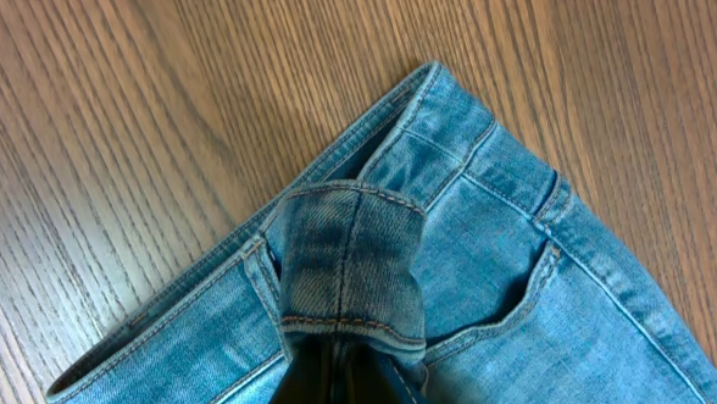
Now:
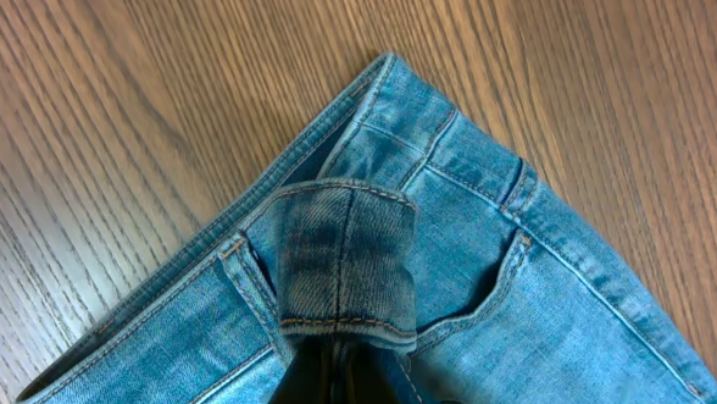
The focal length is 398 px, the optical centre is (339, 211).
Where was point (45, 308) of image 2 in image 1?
[84, 308]
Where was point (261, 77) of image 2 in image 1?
[306, 90]
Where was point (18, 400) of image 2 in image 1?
[49, 393]
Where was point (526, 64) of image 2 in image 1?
[564, 86]
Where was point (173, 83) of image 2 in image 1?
[221, 92]
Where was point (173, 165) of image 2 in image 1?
[216, 172]
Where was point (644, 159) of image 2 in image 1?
[675, 184]
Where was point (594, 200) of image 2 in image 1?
[624, 223]
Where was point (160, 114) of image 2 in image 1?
[206, 121]
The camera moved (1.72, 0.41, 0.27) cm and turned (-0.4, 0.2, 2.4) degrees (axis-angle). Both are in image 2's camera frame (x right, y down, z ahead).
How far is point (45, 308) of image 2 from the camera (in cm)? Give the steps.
Match in image 1: (84, 308)
Lens distortion: small
With the camera's turn undone = (84, 308) rotated by (0.4, -0.2, -2.4) degrees = (87, 316)
Shift in x = 87 - 45 = 42 px
Pixels from centre = 87 - 339 = -252 px
Depth = (focal length * move right - pixels from centre * move ahead) / shift = (398 * 1.72 - (-252) * 0.27) / 42 = (684.56 - (-68.04)) / 42 = 752.6 / 42 = 17.9 cm
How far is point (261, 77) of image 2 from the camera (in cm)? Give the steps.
Match in image 1: (306, 90)
Lens distortion: small
With the camera's turn undone = (306, 90) rotated by (0.4, -0.2, -2.4) degrees = (299, 88)
Shift in x = 299 - 261 = 38 px
Pixels from centre = 299 - 339 = -40 px
Depth = (focal length * move right - pixels from centre * move ahead) / shift = (398 * 1.72 - (-40) * 0.27) / 38 = (684.56 - (-10.8)) / 38 = 695.36 / 38 = 18.3 cm
